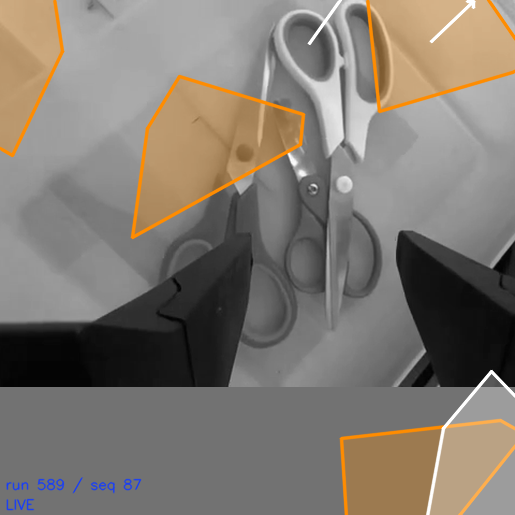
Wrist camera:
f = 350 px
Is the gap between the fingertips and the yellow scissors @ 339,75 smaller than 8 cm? no
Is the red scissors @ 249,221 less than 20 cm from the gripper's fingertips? yes
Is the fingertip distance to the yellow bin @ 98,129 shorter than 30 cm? yes
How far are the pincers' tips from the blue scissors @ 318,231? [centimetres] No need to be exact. about 9 cm
